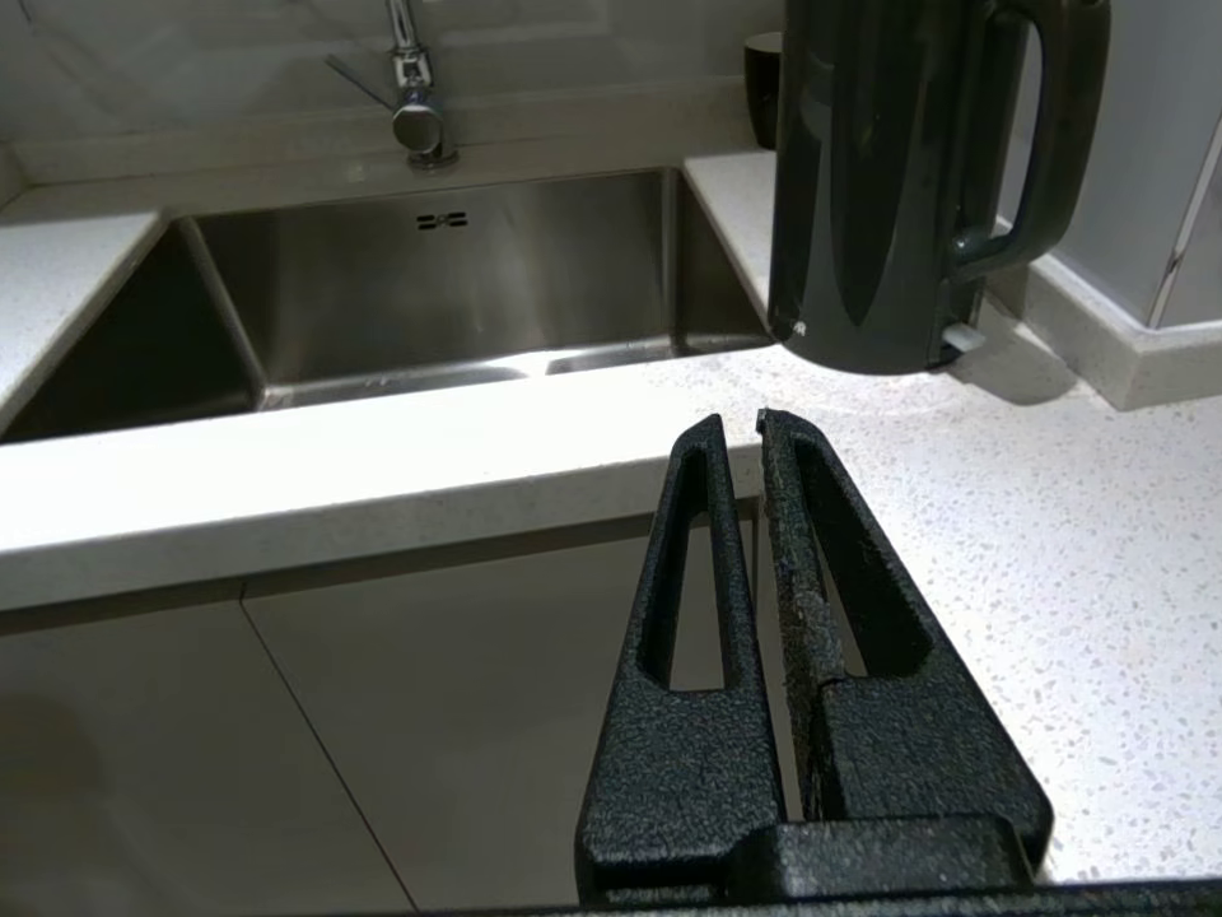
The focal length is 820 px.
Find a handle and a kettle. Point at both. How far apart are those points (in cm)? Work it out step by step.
Handle: at (1029, 237), depth ≈ 41.3 cm
Kettle: at (899, 65), depth ≈ 40.2 cm
Difference in the image plane ≈ 10.6 cm
Depth difference = 41.3 - 40.2 = 1.1 cm
Distance = √(difference in the image plane² + depth difference²) = √(10.6² + 1.1²) = 10.7 cm
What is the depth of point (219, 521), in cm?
42.4
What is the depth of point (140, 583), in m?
0.44
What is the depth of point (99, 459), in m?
0.47
